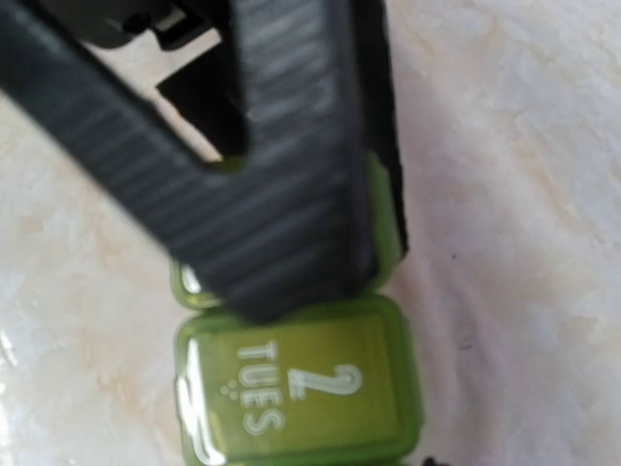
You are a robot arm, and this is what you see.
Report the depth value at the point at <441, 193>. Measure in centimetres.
20.5 cm.
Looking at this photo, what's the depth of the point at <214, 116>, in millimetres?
126 mm.
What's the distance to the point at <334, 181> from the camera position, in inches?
1.9 in.
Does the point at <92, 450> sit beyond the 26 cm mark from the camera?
Nope.
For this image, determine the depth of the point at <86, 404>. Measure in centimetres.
14.9 cm.
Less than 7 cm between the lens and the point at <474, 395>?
Nope.
